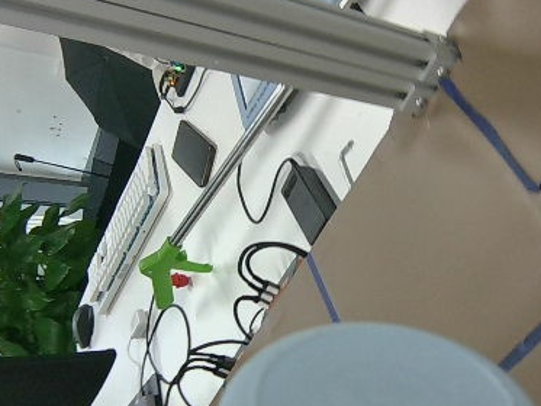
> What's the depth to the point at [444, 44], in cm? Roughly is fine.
54
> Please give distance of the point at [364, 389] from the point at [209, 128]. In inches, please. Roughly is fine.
41
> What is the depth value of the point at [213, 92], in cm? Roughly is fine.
114
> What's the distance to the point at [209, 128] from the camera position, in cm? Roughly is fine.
114
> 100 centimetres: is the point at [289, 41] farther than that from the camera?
No
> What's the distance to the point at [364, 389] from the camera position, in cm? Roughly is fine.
11
